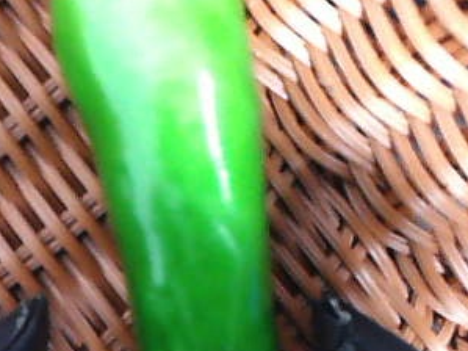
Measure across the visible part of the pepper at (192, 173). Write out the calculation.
Physical size ≈ 2.8 cm
Endpoints: (103, 189), (264, 162)
Apparent size = √((264 - 103)² + (189 - 162)²) = 163 px
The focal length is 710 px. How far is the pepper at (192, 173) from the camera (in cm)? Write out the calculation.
Depth = focal length × physical size / apparent size = 710 × 2.8 / 163 = 12.2 cm
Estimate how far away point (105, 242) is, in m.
0.14
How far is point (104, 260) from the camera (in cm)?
14.0
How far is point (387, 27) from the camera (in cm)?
11.6
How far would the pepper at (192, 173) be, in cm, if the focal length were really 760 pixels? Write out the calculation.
Depth = focal length × physical size / apparent size = 760 × 2.8 / 163 = 13.1 cm
